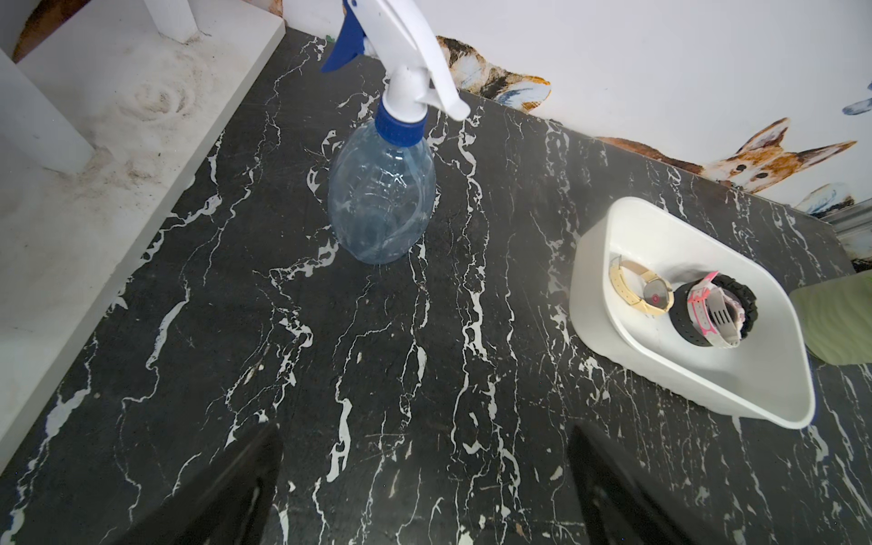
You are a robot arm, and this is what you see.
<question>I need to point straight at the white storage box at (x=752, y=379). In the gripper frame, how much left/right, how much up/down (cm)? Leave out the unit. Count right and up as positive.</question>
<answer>35.6, -16.6</answer>
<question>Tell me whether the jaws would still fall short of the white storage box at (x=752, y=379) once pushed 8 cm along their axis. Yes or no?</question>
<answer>Yes</answer>
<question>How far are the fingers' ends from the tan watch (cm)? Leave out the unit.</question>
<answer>35.7</answer>
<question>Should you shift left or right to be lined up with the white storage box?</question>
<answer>right</answer>
